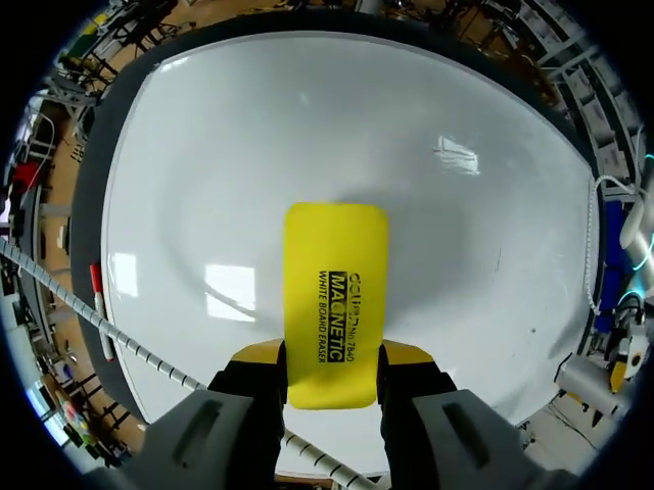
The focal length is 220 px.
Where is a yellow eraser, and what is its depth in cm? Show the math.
Pixel: (334, 242)
Edge pixels: (284, 306), (384, 306)
Apparent span = 384 − 284 = 100 px
Real span ≈ 4.3 cm
Depth = focal length × real span ÷ apparent span = 220 × 4.3 ÷ 100 = 9.5 cm
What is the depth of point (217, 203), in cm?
15.6
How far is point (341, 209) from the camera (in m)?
0.09
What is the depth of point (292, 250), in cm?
8.9
